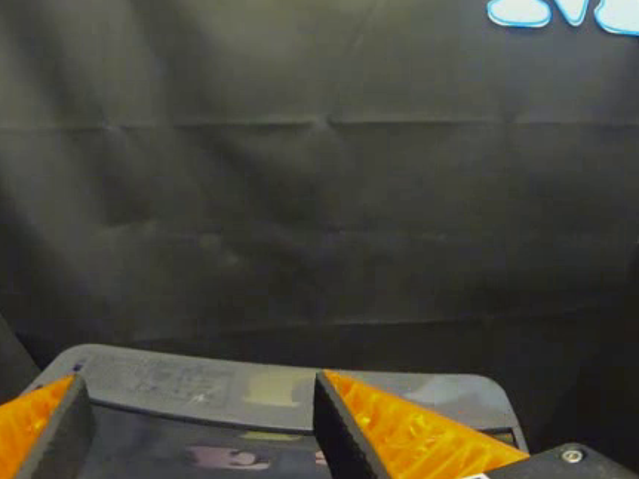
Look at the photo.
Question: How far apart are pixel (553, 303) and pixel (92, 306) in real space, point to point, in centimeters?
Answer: That's roughly 82.1 centimeters.

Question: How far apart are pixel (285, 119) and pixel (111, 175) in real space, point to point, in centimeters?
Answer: That's roughly 28.1 centimeters.

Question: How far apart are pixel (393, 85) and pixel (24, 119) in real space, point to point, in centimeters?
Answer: That's roughly 56.2 centimeters.

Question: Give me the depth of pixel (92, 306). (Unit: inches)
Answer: Close to 28.1 inches.

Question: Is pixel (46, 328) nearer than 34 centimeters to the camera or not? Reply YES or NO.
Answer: NO

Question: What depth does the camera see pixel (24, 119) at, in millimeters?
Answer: Roughly 580 millimeters.

